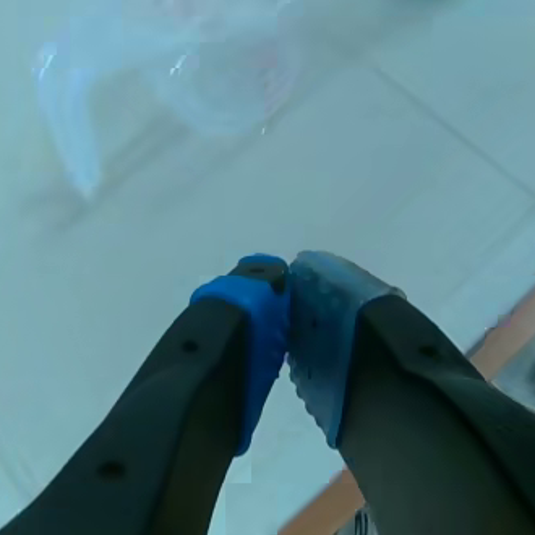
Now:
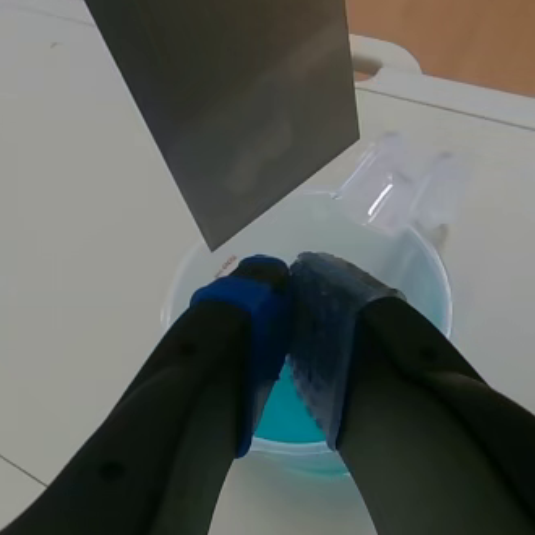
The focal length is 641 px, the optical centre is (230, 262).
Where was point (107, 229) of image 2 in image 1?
out of view
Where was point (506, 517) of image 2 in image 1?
on the gripper
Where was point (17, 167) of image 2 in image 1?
out of view
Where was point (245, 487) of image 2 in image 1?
out of view
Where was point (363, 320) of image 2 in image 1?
on the gripper
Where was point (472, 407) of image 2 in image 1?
on the gripper
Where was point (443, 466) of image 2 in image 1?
on the gripper
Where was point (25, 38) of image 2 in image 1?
out of view
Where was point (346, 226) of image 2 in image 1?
out of view
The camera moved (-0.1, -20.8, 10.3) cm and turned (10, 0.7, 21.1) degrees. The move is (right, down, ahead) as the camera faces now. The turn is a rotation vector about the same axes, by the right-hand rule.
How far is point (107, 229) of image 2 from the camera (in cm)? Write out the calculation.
Match in image 1: out of view, so can't triangulate
Estimated depth ~ 34.8 cm
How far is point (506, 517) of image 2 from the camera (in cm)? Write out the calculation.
Match in image 1: it moves with the camera, so can't triangulate
Estimated depth ~ 6.6 cm
